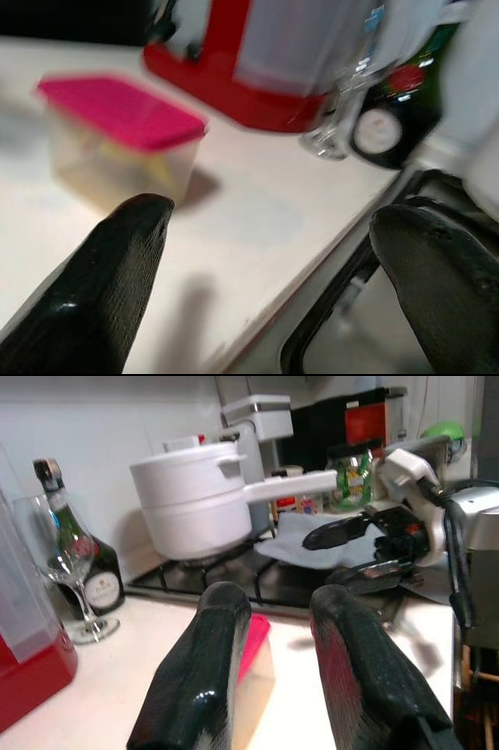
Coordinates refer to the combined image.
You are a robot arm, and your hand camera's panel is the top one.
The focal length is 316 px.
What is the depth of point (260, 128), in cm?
40.4
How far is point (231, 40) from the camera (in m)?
0.375
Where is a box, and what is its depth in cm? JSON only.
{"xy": [116, 140], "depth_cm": 17.0}
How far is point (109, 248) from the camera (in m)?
0.066
